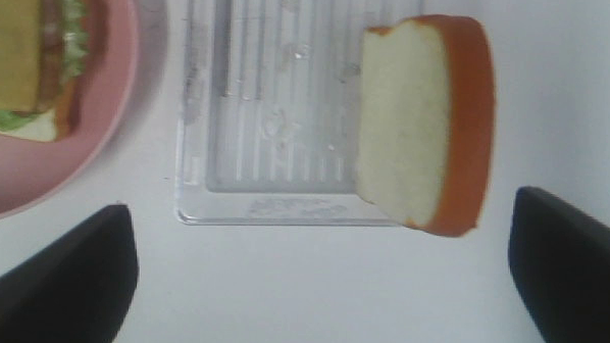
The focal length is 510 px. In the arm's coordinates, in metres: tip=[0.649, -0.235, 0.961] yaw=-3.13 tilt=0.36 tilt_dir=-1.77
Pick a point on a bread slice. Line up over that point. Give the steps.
Bread slice: at (421, 124)
Going straight down, the gripper lands at: (281, 144)
Offset right in the picture ≈ 0.058 m
Offset up in the picture ≈ 0.020 m
Picture right, in the arm's axes = (cos(yaw), sin(yaw)) = (cos(-3.13), sin(-3.13)) = (-1.000, -0.012)
Picture up, in the arm's axes = (-sin(yaw), cos(yaw)) = (0.012, -1.000)
Move = offset right × picture right + offset up × picture up = 0.058 × (-1.000, -0.012) + 0.020 × (0.012, -1.000) = (-0.058, -0.021) m
Target = tip + move = (0.649, -0.235) + (-0.058, -0.021) = (0.591, -0.256) m
Length of the move = √((-0.058)² + (-0.021)²) = 0.062 m
Lined up before the move (within 0.02 m)? 0.062 ≥ 0.02, so no
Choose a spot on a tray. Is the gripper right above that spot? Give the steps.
Tray: at (295, 57)
Going straight down, the gripper lands at: (281, 144)
Offset right in the picture ≈ 0.009 m
Offset up in the picture ≈ 0.056 m
Picture right, in the arm's axes = (cos(yaw), sin(yaw)) = (cos(-3.13), sin(-3.13)) = (-1.000, -0.012)
Picture up, in the arm's axes = (-sin(yaw), cos(yaw)) = (0.012, -1.000)
Move = offset right × picture right + offset up × picture up = 0.009 × (-1.000, -0.012) + 0.056 × (0.012, -1.000) = (-0.008, -0.056) m
Target = tip + move = (0.649, -0.235) + (-0.008, -0.056) = (0.641, -0.291) m
Length of the move = √((-0.008)² + (-0.056)²) = 0.057 m
Lined up (within 0.02 m)? 0.057 ≥ 0.02, so no
